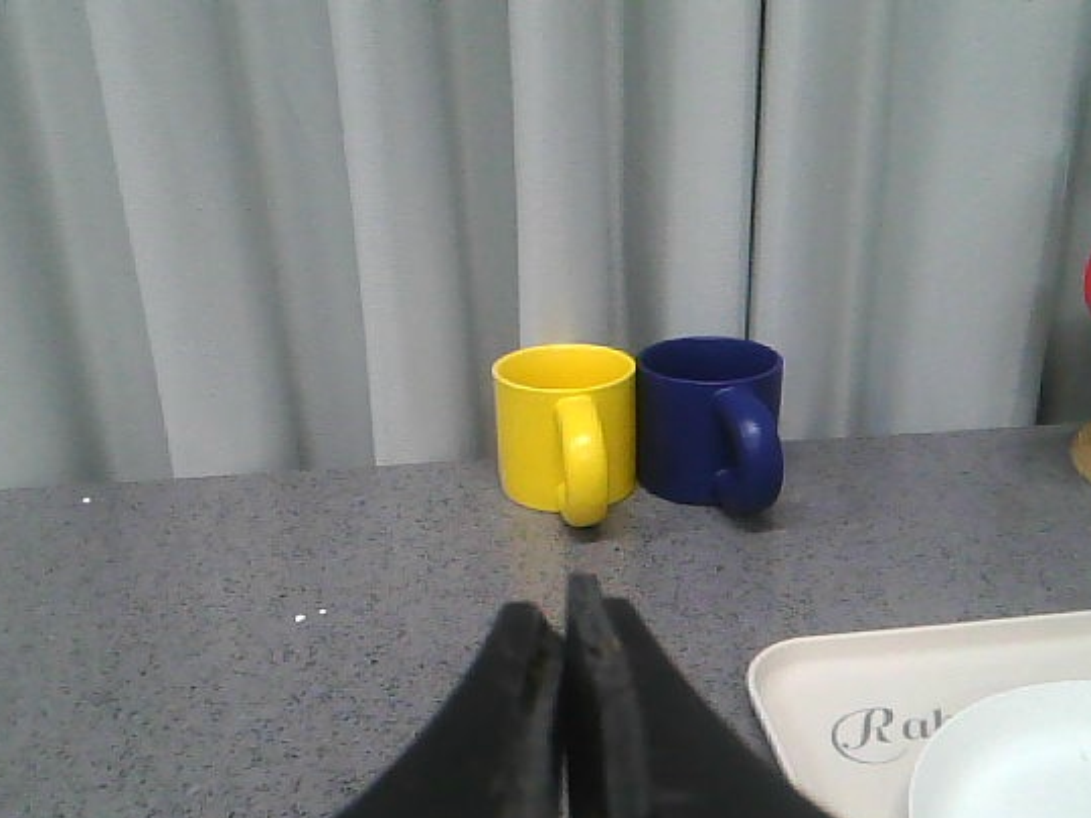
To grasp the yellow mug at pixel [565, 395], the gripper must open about 8 centimetres.
